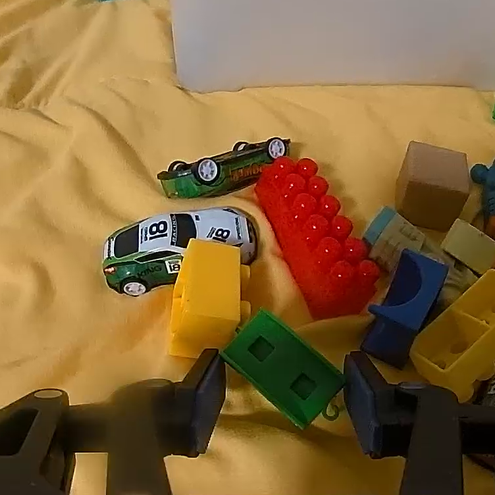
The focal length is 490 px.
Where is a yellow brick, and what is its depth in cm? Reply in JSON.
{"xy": [208, 298], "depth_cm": 16.0}
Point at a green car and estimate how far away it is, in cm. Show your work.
Pixel: (224, 170)
Edge pixels: (162, 189), (291, 150)
Size in pixels = √((291 − 162)² + (189 − 150)²) = 135 px
Actual size ≈ 6.4 cm
Distance from the camera = focal length × actual size / size in pixels = 490 × 6.4 / 135 = 23.2 cm
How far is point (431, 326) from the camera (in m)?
0.18
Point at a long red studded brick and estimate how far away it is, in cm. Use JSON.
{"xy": [317, 235], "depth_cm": 19.7}
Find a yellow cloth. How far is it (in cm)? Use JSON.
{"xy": [20, 178], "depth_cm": 22.3}
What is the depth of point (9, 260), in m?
0.19
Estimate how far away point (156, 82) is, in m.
0.29
